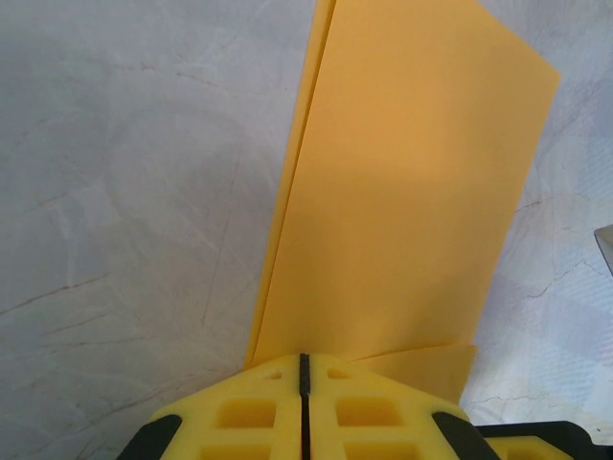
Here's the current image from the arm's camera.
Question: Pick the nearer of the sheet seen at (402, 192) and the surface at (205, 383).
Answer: The surface at (205, 383) is closer.

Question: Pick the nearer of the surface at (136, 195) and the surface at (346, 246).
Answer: The surface at (136, 195) is closer.

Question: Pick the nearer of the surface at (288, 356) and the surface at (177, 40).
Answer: The surface at (177, 40) is closer.

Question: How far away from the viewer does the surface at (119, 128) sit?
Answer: It's 5.8 centimeters away.

